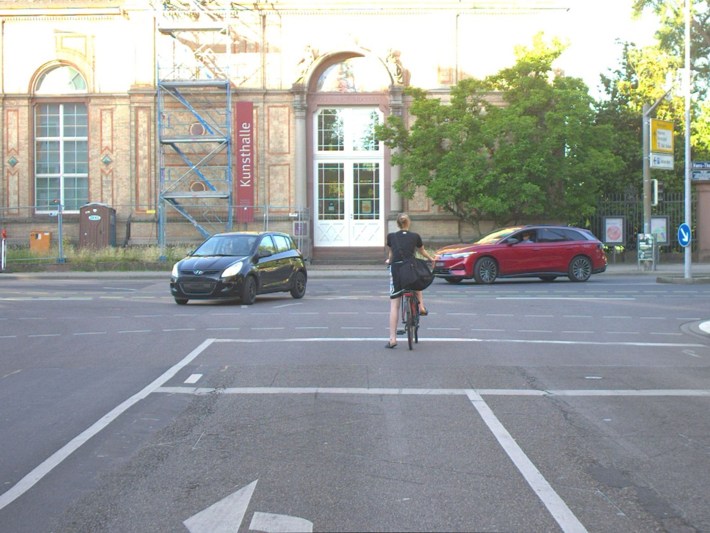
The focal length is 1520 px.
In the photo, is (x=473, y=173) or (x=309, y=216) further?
(x=309, y=216)

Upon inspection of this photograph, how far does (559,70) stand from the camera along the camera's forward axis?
172ft

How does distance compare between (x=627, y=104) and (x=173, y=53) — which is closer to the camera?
(x=173, y=53)

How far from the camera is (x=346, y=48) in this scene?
56.8 meters

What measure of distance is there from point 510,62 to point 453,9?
2.92m

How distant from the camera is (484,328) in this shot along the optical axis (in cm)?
2389

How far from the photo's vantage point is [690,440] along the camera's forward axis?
37.1ft

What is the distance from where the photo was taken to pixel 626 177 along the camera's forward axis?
59905 mm

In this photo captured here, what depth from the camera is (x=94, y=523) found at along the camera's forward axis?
26.6 feet

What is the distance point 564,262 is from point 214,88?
20641mm

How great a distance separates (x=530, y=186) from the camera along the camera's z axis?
5214 centimetres

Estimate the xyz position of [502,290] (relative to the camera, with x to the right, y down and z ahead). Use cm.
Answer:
(355, 57, 3643)

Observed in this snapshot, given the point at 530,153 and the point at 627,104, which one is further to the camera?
the point at 627,104

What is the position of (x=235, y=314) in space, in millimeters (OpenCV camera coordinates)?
(-2136, 850, 27308)

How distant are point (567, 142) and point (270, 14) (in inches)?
492

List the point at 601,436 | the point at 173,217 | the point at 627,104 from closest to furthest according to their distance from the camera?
the point at 601,436 < the point at 173,217 < the point at 627,104

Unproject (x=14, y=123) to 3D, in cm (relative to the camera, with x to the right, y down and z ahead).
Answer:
(-1295, -541, 5809)

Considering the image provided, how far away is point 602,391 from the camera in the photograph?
14.9 m

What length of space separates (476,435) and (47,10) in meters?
48.9

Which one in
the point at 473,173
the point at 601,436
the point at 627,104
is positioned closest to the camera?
the point at 601,436

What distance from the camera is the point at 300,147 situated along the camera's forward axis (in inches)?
2242

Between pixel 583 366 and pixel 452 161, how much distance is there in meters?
37.2

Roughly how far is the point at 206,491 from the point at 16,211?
50.7m
